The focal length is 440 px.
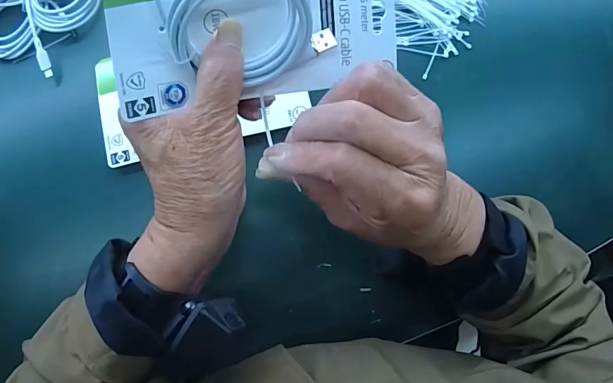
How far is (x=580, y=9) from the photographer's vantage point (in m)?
0.44

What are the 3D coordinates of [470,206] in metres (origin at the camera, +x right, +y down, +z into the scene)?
(0.114, 0.009, 0.290)

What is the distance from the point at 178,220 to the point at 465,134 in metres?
0.29

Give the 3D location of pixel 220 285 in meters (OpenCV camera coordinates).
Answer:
(-0.074, 0.081, 0.365)

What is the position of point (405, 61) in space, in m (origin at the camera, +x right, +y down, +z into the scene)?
(0.096, -0.125, 0.401)

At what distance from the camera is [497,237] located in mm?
290

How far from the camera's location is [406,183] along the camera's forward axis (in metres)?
0.21

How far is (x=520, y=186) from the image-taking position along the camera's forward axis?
0.40 meters

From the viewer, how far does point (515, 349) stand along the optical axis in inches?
13.51

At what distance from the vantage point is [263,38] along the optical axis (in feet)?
0.81

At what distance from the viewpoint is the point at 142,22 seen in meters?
0.22

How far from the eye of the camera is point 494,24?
1.368 ft

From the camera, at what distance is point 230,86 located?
0.23 meters
